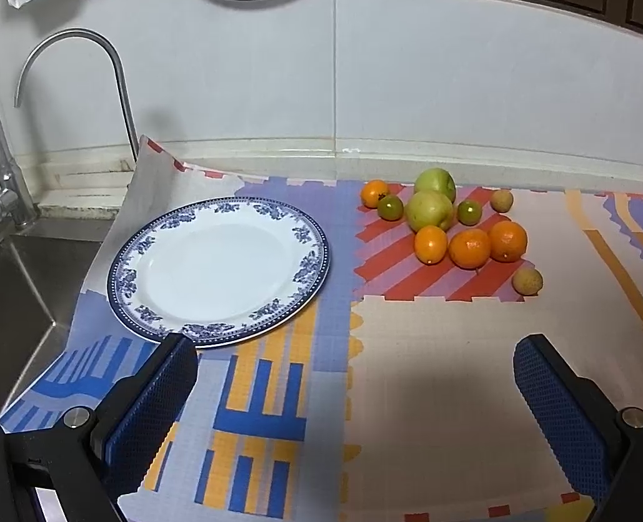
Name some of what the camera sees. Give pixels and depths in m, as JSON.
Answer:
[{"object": "bright patchwork mat", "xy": [423, 366], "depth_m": 0.272}]

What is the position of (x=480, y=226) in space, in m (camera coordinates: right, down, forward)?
(0.179, -0.037, 0.406)

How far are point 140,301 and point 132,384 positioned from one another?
26.9 centimetres

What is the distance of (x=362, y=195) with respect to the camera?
1.421 feet

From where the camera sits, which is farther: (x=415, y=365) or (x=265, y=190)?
(x=265, y=190)

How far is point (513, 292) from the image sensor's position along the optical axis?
0.323 metres

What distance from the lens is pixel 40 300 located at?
1.217 ft

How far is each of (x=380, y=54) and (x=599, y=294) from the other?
0.351 meters

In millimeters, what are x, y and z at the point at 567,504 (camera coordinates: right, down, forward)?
(148, 160, 169)

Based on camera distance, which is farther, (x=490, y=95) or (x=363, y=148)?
(x=363, y=148)

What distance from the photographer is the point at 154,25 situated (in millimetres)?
378

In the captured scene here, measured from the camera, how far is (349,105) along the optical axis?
428mm

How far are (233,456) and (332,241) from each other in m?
0.237

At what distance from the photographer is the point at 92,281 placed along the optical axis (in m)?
0.360

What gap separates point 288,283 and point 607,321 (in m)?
0.299

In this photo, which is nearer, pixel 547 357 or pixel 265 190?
pixel 547 357

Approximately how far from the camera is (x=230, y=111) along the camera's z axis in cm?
44.8

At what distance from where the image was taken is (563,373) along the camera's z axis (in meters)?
0.077
